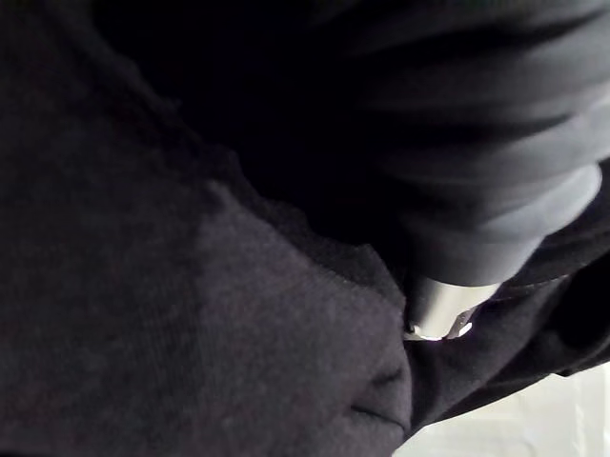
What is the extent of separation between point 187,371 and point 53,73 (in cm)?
5.1

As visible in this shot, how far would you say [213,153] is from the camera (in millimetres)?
66

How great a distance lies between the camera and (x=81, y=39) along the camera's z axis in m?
0.055

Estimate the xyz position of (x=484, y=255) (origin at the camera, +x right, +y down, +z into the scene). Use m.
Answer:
(0.040, 0.004, 0.068)

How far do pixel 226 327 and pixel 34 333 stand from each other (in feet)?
0.084

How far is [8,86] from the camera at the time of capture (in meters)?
0.039

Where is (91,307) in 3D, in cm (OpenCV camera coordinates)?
(-3.2, 1.0, 4.2)

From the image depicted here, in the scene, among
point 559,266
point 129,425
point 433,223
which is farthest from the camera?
point 559,266

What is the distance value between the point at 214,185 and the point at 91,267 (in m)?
0.027

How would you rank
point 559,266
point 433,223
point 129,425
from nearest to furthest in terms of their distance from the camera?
point 129,425
point 433,223
point 559,266

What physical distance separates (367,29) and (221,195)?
0.132 feet

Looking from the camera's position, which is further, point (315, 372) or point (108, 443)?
point (315, 372)

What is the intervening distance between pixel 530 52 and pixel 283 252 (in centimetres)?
5.6

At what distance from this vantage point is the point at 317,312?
0.231 ft

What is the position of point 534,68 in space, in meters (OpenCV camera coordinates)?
(0.032, -0.025, 0.042)

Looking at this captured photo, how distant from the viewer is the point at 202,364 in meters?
0.046

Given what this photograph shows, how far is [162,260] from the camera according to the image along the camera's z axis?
48mm

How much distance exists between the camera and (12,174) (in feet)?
0.130

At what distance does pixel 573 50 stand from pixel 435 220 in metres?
0.035

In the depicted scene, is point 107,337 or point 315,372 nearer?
point 107,337

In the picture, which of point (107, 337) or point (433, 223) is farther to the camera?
point (433, 223)

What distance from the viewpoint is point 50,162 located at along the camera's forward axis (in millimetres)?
43

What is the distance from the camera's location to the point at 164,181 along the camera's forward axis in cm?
5.4
